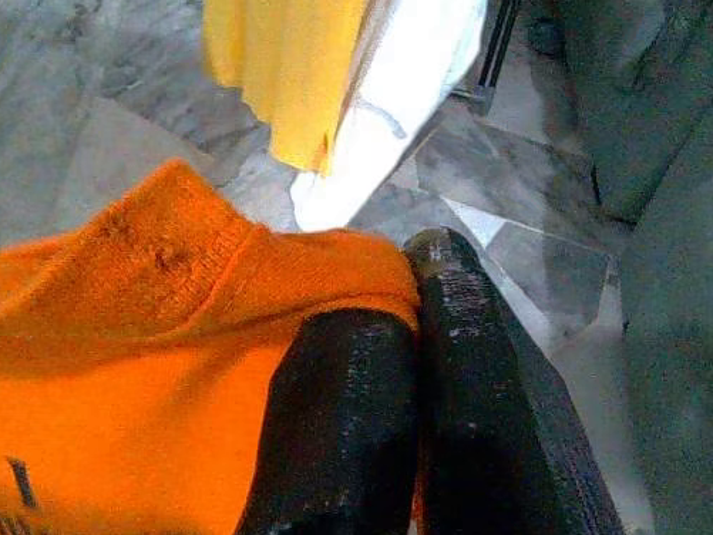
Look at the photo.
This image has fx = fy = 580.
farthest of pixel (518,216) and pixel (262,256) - pixel (518,216)
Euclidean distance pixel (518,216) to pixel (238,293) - 115.5 centimetres
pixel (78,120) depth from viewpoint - 115.7 centimetres
